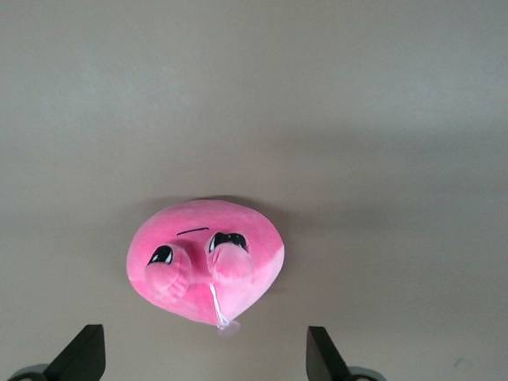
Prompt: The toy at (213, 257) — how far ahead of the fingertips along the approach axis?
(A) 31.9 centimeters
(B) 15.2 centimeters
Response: B

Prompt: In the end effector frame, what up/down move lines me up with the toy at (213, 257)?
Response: up by 1.2 centimeters

